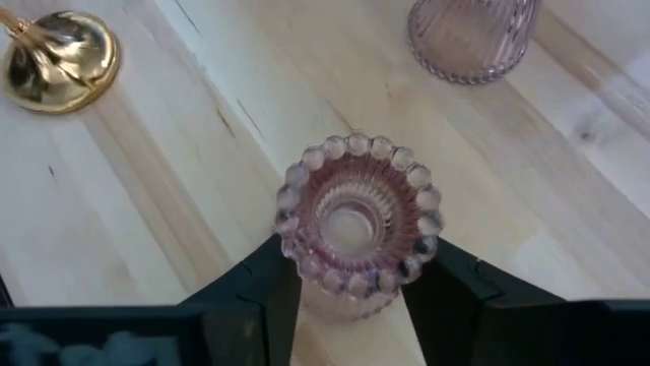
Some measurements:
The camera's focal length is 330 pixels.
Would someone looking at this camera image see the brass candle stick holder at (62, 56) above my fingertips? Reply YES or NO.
YES.
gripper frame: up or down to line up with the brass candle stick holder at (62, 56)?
Up.
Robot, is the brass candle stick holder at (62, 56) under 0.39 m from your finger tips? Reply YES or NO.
YES.
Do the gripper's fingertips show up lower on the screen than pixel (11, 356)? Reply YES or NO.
NO.
